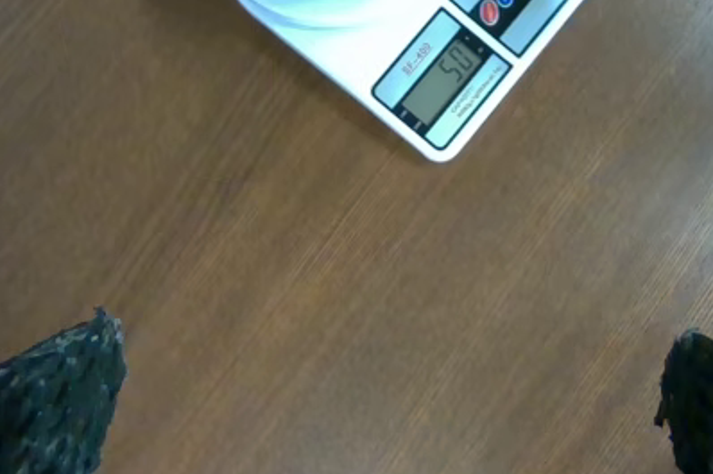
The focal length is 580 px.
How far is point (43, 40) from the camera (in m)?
0.376
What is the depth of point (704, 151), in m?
0.350
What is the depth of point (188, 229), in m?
0.353
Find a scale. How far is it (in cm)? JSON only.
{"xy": [427, 43], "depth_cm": 34.4}
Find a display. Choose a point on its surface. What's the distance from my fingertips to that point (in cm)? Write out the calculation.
Where the fingertips would meet: at (396, 360), depth ≈ 9.5 cm
Display: at (450, 72), depth ≈ 34.3 cm
Ahead = object depth − fingertip depth = 34.3 − 9.5 = 24.8 cm
Right of the fingertips ≈ 2.9 cm
Down from the fingertips ≈ -8.2 cm
Straight-line distance = √(ahead² + right² + down²) = √(24.8² + 2.9² + (-8.2)²) = 26.3 cm
